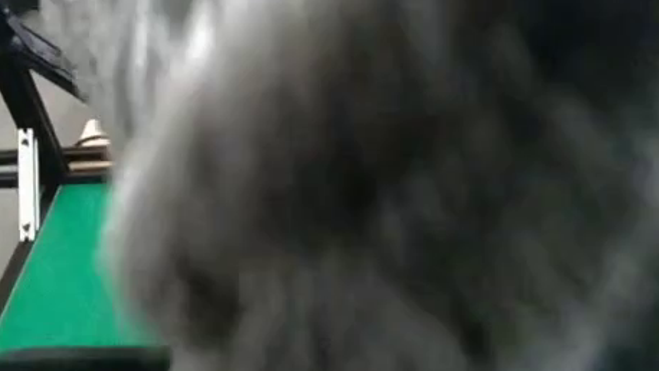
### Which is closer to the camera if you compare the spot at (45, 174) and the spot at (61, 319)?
the spot at (61, 319)

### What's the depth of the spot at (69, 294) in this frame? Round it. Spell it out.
fifty-six centimetres

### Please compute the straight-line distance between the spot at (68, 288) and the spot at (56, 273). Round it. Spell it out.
three centimetres

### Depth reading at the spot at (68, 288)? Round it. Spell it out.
fifty-six centimetres

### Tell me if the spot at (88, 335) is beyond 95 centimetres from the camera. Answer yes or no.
no

